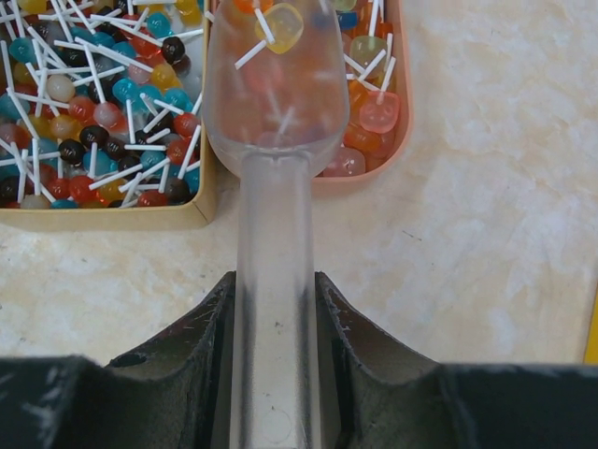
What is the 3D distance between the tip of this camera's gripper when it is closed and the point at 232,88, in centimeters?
7.7

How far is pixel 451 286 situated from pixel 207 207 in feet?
0.47

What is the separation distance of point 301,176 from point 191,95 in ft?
0.40

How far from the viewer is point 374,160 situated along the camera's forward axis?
0.681ft

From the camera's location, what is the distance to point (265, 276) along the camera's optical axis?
126 mm

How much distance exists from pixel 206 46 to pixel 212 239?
0.10 metres

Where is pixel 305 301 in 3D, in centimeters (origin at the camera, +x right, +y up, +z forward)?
(0.2, -2.4, 12.4)

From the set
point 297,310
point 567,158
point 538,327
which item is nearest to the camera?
point 297,310

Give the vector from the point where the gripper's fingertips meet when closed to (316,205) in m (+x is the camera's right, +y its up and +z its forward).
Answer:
(0.017, 0.033, 0.087)

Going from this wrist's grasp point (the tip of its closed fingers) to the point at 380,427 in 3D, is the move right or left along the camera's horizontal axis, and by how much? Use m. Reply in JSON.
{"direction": "right", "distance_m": 0.018}

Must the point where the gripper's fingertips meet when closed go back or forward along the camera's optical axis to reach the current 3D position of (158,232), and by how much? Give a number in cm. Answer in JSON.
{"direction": "forward", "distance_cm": 7.7}

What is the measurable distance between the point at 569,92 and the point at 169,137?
25.3 cm

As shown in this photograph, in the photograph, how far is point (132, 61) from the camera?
221mm

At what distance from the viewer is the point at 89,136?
0.22 m

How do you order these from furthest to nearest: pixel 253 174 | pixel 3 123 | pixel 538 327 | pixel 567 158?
pixel 567 158
pixel 538 327
pixel 3 123
pixel 253 174

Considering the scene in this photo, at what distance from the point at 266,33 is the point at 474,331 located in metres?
0.19

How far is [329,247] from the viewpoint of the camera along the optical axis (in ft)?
0.76

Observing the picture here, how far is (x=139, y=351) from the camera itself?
0.08 m

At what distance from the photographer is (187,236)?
8.94 inches

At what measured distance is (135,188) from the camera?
20.6cm

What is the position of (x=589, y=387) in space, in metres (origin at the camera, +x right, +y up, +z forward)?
(0.023, -0.013, 0.033)

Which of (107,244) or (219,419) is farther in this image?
(107,244)

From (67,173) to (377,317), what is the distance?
19.0 centimetres

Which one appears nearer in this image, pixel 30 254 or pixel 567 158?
pixel 30 254

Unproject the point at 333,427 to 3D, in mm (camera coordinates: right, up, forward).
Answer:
(6, -39, 76)

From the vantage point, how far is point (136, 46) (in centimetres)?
23.0

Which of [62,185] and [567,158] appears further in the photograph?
[567,158]
